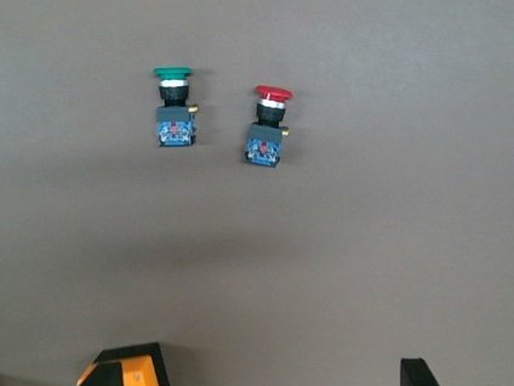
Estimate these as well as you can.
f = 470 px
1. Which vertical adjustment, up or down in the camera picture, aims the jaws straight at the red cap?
up
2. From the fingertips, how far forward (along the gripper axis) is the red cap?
31.3 centimeters
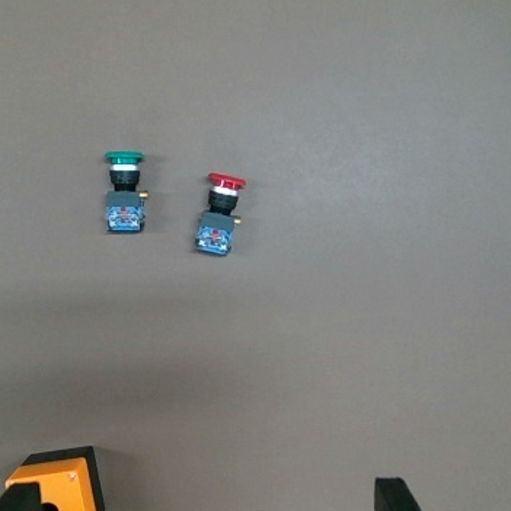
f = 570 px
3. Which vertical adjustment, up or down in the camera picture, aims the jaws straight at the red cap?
up
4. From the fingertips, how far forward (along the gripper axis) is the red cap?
40.2 centimeters
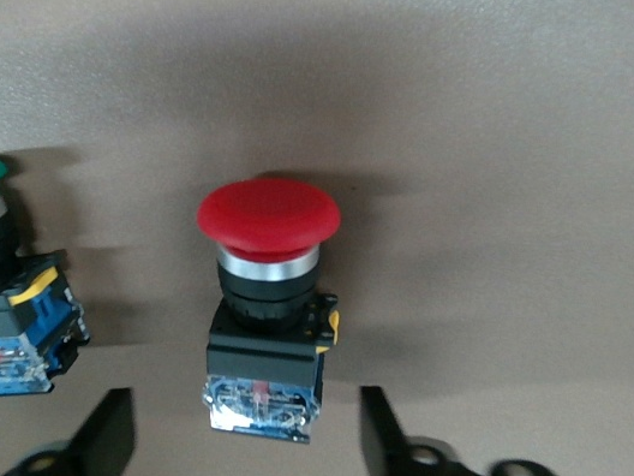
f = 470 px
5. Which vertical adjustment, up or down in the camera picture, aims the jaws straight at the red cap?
up
